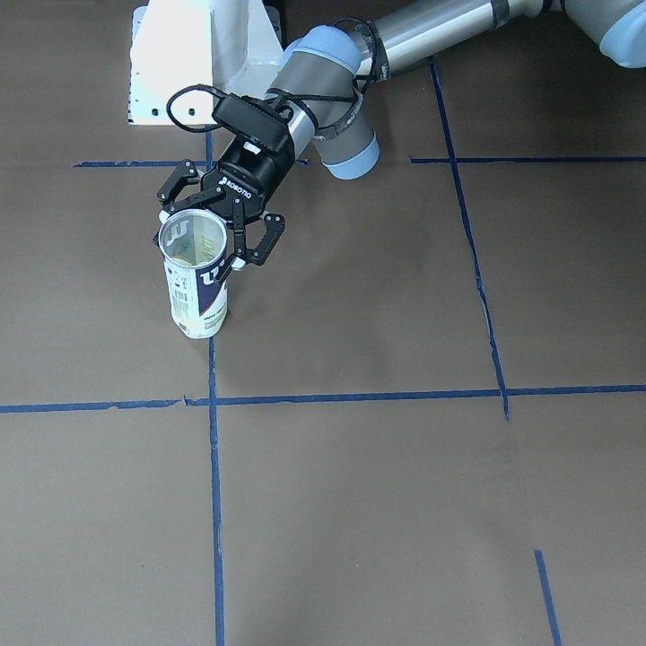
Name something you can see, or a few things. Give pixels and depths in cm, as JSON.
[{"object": "clear tennis ball can", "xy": [193, 241], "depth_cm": 76.4}]
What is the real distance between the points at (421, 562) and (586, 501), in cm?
23.8
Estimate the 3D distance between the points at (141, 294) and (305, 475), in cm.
34.5
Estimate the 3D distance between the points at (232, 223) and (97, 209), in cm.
33.5
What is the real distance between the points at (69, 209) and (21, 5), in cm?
45.9
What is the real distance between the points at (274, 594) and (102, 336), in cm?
40.6
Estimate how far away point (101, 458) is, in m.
0.794
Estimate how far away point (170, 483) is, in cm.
78.5
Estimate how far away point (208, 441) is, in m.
0.812
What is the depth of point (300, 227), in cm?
95.8
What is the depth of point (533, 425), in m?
0.842
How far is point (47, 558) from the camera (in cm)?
74.7
